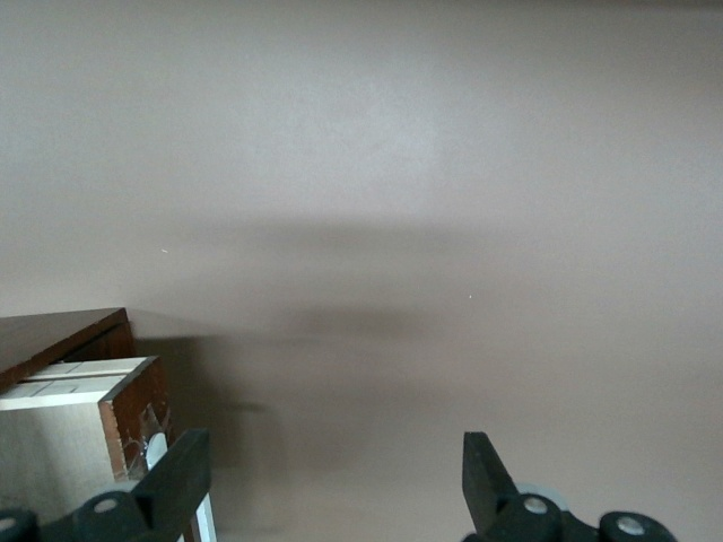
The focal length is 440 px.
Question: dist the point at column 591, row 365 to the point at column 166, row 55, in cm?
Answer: 56.0 centimeters.

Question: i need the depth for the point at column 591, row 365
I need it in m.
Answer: 0.503 meters.

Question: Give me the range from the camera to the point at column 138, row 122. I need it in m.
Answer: 0.438 meters.

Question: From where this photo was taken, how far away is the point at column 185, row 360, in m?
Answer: 0.498 meters.

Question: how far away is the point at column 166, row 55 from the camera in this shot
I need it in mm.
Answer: 424 millimeters.

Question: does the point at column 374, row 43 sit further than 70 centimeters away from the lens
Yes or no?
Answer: No.

